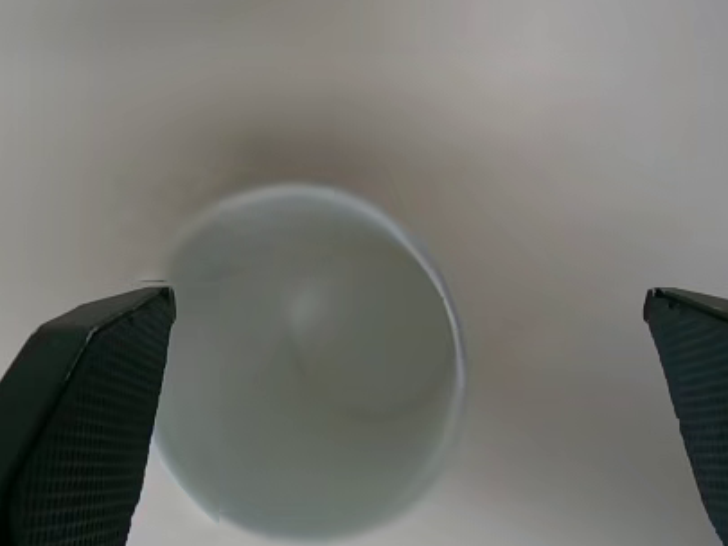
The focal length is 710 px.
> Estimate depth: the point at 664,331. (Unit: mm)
103 millimeters.
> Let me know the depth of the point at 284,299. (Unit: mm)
215 millimeters.
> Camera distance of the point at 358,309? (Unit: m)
0.219 meters.
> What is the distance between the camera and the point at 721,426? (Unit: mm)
87 millimeters.
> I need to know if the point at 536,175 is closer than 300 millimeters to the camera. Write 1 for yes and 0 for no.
1
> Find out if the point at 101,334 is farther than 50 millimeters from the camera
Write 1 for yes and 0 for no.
1
